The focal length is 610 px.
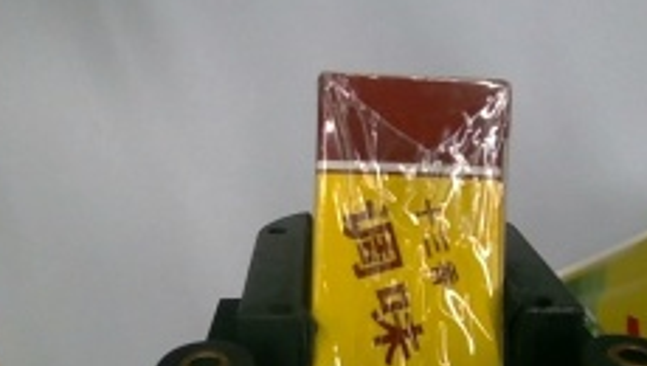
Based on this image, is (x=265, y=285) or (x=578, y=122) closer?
(x=265, y=285)

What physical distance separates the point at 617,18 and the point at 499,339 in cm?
33.8

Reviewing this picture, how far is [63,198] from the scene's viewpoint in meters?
0.317

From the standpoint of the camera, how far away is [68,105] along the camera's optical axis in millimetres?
330

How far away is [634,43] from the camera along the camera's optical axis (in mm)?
357

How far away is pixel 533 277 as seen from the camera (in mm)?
83

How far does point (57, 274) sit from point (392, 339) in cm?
26.9

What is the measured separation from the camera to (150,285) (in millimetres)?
307

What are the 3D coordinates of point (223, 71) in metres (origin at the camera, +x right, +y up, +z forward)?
(-0.055, 0.060, 0.340)

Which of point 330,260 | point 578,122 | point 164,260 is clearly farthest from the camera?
point 578,122

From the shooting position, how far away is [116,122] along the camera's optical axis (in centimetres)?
32.9

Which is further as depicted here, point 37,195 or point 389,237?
point 37,195

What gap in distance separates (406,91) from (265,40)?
273mm

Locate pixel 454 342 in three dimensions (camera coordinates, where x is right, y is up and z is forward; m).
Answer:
(0.017, -0.021, 0.080)

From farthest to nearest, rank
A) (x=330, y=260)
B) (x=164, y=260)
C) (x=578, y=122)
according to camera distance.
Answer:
1. (x=578, y=122)
2. (x=164, y=260)
3. (x=330, y=260)

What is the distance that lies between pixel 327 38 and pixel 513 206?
0.138m

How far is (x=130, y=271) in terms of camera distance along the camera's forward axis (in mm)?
309

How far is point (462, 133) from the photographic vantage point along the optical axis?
3.30 inches

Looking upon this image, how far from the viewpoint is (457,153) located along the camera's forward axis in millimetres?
84

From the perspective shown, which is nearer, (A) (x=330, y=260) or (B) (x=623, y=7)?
(A) (x=330, y=260)

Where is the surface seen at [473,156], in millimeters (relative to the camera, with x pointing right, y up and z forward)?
(21, 4, 84)

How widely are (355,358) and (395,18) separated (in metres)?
0.300

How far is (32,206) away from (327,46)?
0.179 metres
